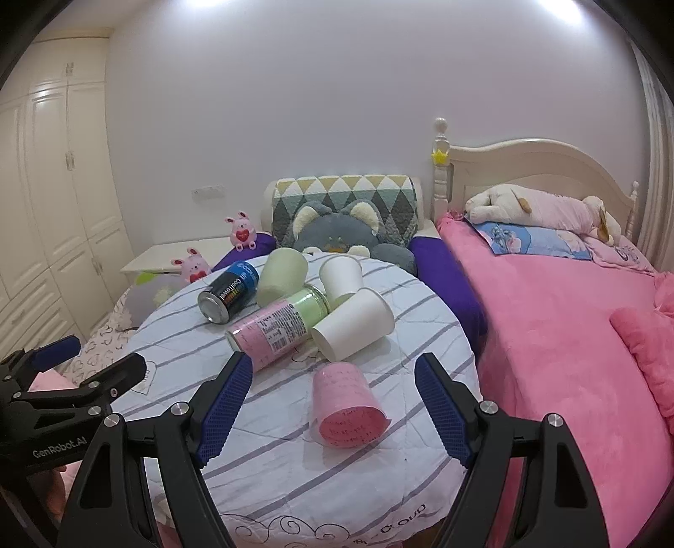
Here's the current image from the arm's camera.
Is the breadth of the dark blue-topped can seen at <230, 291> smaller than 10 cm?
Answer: yes
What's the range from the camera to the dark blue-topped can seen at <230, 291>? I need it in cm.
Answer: Roughly 39.0 cm from the viewpoint.
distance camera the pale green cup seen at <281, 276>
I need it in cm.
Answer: Roughly 39.8 cm from the viewpoint.
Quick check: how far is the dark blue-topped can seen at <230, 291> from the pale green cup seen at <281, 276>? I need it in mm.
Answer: approx 85 mm
